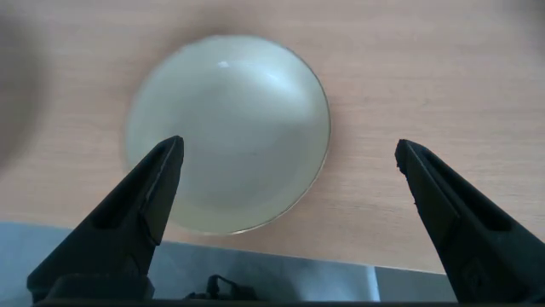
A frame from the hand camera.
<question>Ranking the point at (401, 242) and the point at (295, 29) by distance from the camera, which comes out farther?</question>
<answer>the point at (295, 29)</answer>
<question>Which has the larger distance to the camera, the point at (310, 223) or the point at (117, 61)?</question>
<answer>the point at (117, 61)</answer>
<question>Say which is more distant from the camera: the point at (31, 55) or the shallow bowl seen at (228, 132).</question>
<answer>the point at (31, 55)</answer>
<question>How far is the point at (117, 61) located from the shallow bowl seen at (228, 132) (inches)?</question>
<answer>approximately 5.4 inches</answer>
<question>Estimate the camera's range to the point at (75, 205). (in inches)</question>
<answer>approximately 9.5 inches</answer>
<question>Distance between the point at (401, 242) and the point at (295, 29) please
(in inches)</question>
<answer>approximately 8.0 inches</answer>
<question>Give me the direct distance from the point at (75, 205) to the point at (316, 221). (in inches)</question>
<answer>approximately 8.2 inches</answer>
